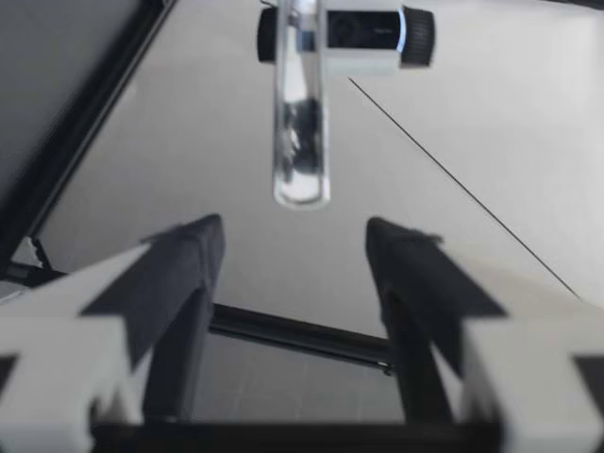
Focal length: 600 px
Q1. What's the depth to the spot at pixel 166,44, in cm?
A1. 83.7 cm

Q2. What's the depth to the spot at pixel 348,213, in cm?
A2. 73.4 cm

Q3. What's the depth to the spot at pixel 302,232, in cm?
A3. 71.6 cm

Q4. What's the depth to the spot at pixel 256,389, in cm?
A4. 63.4 cm

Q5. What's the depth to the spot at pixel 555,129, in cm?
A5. 82.7 cm

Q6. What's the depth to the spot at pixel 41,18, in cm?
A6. 56.3 cm

